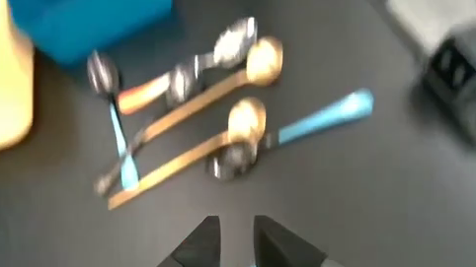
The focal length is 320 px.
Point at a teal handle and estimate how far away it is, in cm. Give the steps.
Location: (353, 108)
Edges: (279, 131), (372, 100)
Size in the image = sqrt((372 - 279)**2 + (131 - 100)**2) = 98 px
True size ~ 9.3 cm
Distance from the camera = focal length * true size / size in the image = 320 * 9.3 / 98 = 30.4 cm
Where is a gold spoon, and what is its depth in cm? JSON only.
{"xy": [247, 115], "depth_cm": 30.5}
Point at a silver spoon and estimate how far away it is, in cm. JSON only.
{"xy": [100, 66], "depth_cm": 35.9}
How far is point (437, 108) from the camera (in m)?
0.290
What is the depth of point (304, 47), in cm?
34.2
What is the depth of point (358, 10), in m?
0.346
